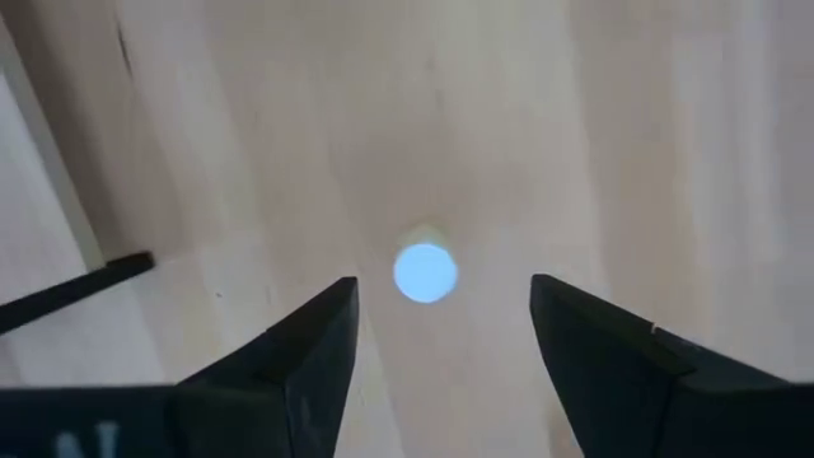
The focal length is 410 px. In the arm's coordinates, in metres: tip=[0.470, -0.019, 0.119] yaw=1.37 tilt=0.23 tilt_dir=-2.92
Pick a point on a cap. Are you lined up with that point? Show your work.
Cap: pixel (426, 272)
Spot straight below the gripper: (445, 245)
Offset right in the picture ~ -0.008 m
Offset up in the picture ~ -0.012 m
Picture right, in the arm's axes = (cos(yaw), sin(yaw)) = (cos(1.37), sin(1.37)) = (0.199, 0.980)
Picture up, in the arm's axes = (-sin(yaw), cos(yaw)) = (-0.980, 0.199)
Move = offset right * picture right + offset up * picture up = -0.008 * (0.199, 0.980) + (-0.012) * (-0.980, 0.199) = (0.010, -0.010) m
Target = tip + move = (0.470, -0.019) + (0.010, -0.010) = (0.480, -0.029) m
Length of the move = sqrt(0.010**2 + (-0.010)**2) = 0.014 m
Lined up (within 0.02 m)? 0.014 < 0.02, so yes
